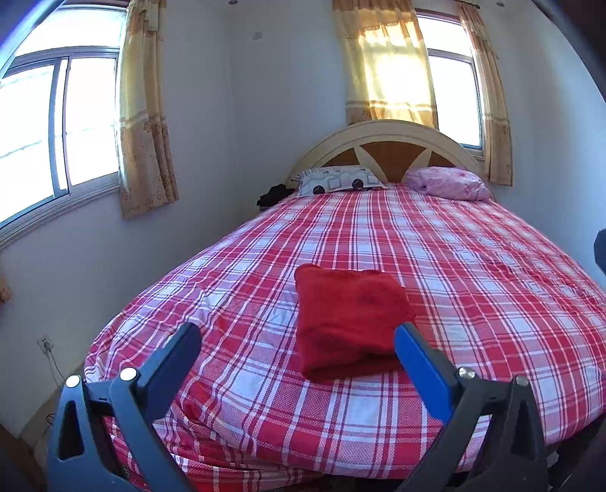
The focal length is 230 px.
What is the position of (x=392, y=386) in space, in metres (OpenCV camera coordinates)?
(0.122, 0.164, 0.245)

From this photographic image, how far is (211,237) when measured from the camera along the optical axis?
1.656 meters

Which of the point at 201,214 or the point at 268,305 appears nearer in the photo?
the point at 268,305

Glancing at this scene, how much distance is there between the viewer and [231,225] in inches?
71.93

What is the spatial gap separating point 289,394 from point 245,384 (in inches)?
2.45

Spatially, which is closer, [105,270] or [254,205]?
[105,270]

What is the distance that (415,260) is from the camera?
536 mm

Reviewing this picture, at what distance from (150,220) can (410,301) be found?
138.2 cm

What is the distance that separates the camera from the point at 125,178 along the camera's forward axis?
0.959 meters

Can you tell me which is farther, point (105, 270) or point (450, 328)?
point (105, 270)

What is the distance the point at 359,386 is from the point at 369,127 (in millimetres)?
1754

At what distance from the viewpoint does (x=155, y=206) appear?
1.133 metres

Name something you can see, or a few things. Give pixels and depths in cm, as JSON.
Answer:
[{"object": "folded red cloth", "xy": [350, 322], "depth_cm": 30.3}, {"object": "bed", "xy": [474, 265], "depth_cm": 47.8}]

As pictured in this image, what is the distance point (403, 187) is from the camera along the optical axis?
56.10 inches

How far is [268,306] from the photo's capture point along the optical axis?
43.1 centimetres

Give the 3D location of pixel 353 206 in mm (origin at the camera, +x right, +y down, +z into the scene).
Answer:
(265, -235, 1028)

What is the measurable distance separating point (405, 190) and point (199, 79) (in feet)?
5.548

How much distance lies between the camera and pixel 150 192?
3.568 ft
